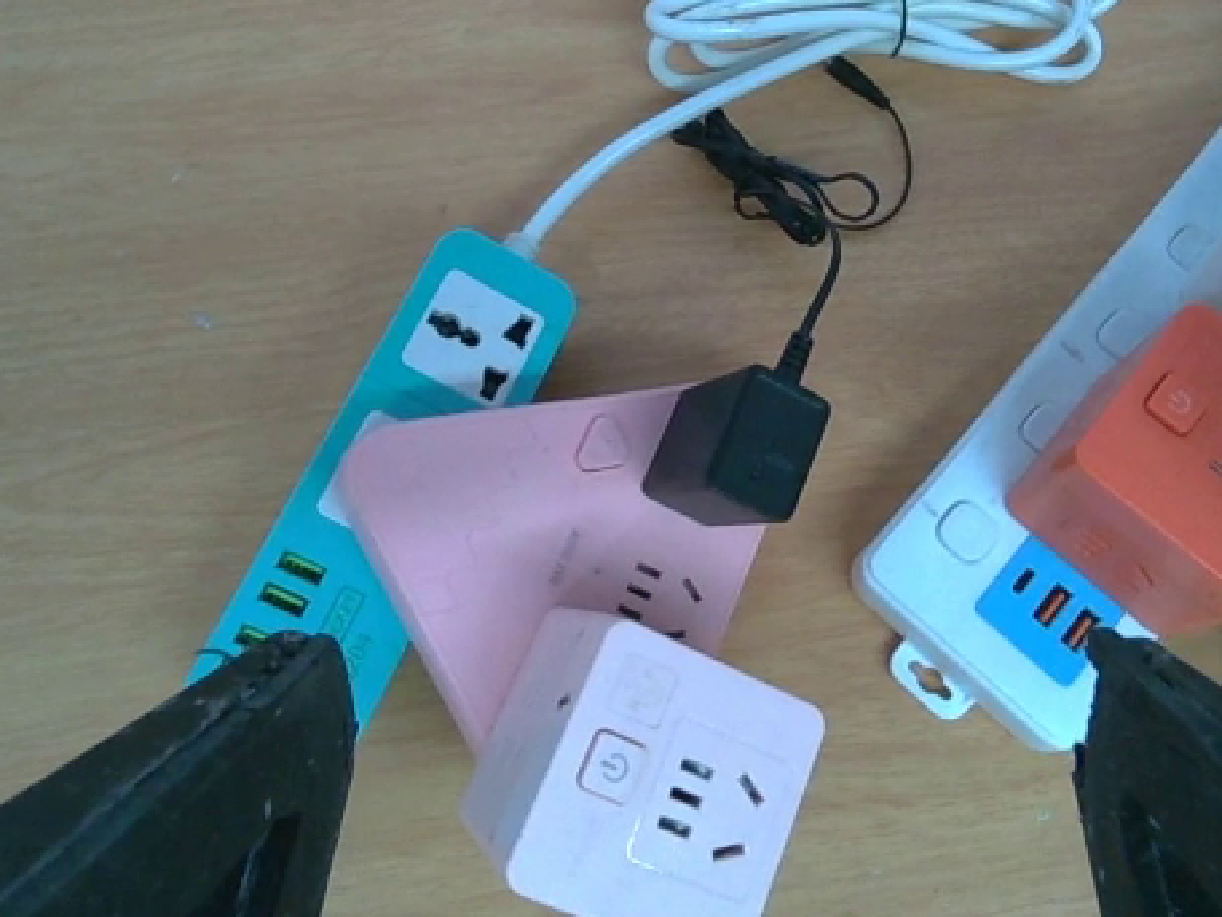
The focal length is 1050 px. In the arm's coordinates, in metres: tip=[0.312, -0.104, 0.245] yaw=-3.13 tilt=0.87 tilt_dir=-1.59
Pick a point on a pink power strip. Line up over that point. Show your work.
Pink power strip: at (494, 518)
Spot straight below the gripper: (689, 746)
Offset right in the picture ≈ -0.053 m
Offset up in the picture ≈ 0.057 m
Picture right, in the arm's axes = (cos(yaw), sin(yaw)) = (cos(-3.13), sin(-3.13)) = (-1.000, -0.012)
Picture up, in the arm's axes = (-sin(yaw), cos(yaw)) = (0.012, -1.000)
Move = offset right × picture right + offset up × picture up = -0.053 × (-1.000, -0.012) + 0.057 × (0.012, -1.000) = (0.054, -0.056) m
New position = tip + move = (0.312, -0.104) + (0.054, -0.056) = (0.366, -0.160) m
Length of the move = √(0.054² + (-0.056)²) = 0.078 m
Already lined up (within 0.02 m)? 0.078 ≥ 0.02, so no
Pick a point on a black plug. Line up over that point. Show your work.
Black plug: at (740, 441)
Spot straight below the gripper: (689, 746)
Offset right in the picture ≈ 0.012 m
Offset up in the picture ≈ 0.070 m
Picture right, in the arm's axes = (cos(yaw), sin(yaw)) = (cos(-3.13), sin(-3.13)) = (-1.000, -0.012)
Picture up, in the arm's axes = (-sin(yaw), cos(yaw)) = (0.012, -1.000)
Move = offset right × picture right + offset up × picture up = 0.012 × (-1.000, -0.012) + 0.070 × (0.012, -1.000) = (-0.011, -0.070) m
New position = tip + move = (0.312, -0.104) + (-0.011, -0.070) = (0.301, -0.174) m
Length of the move = √((-0.011)² + (-0.070)²) = 0.071 m
Already lined up (within 0.02 m)? 0.071 ≥ 0.02, so no
